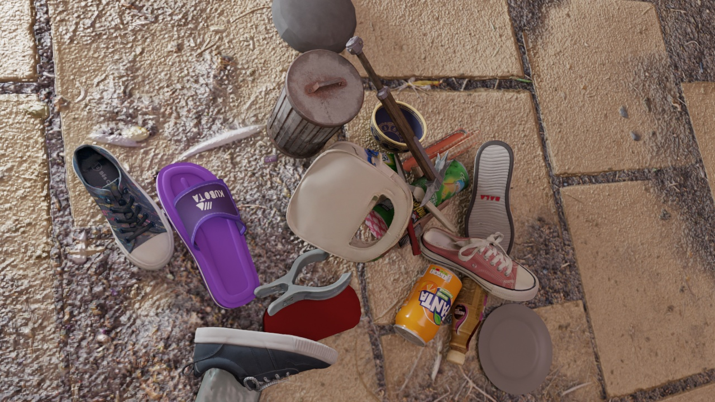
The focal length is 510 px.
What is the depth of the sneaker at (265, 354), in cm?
79.6
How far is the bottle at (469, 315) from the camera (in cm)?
99.1
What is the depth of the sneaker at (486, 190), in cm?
105.6
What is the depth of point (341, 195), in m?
0.859
